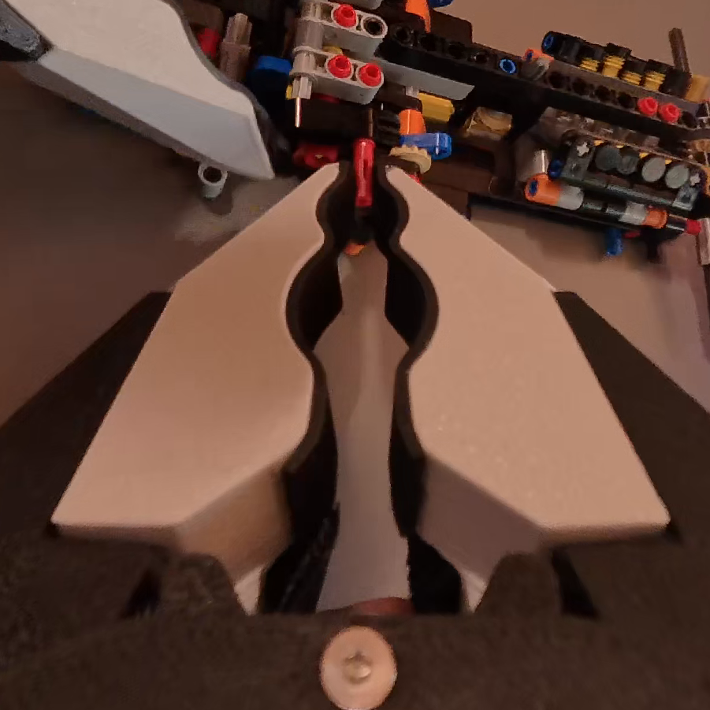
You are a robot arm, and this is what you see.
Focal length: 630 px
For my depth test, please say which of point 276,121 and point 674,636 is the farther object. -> point 276,121
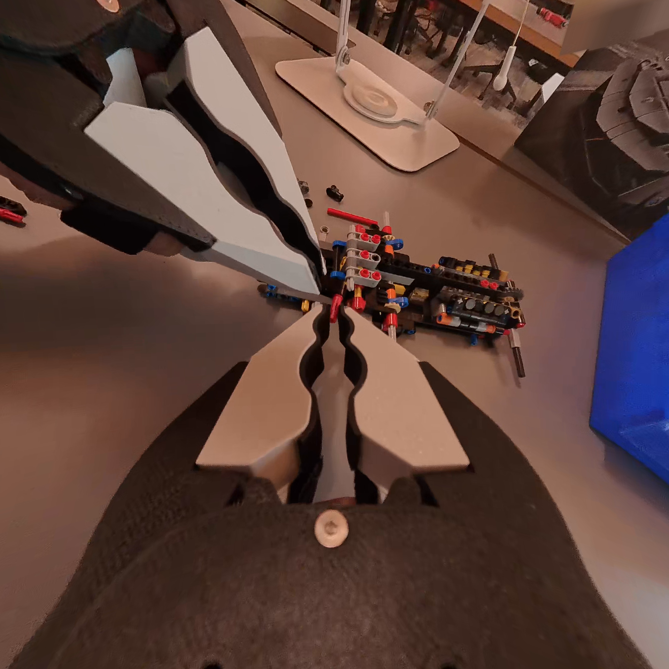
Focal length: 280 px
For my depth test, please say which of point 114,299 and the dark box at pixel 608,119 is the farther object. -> the dark box at pixel 608,119
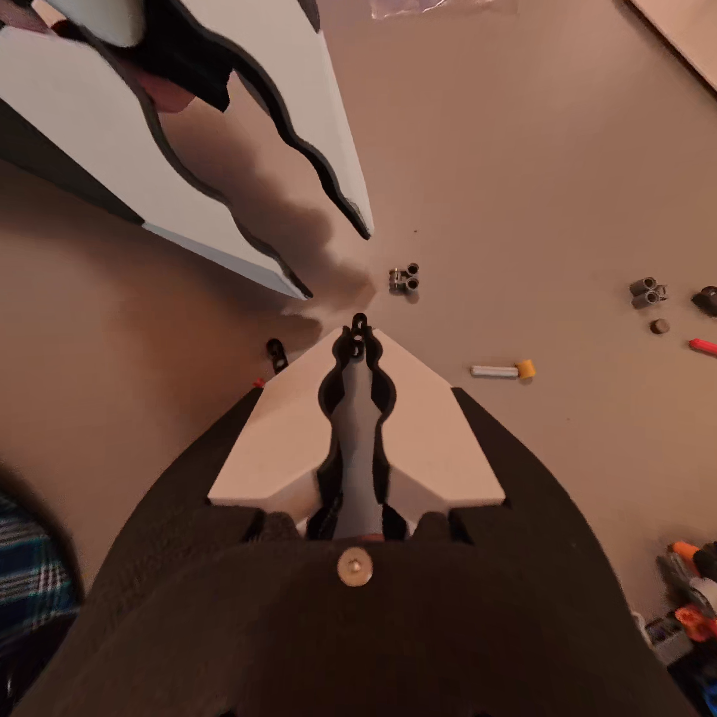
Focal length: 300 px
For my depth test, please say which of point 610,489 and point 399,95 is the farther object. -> point 399,95
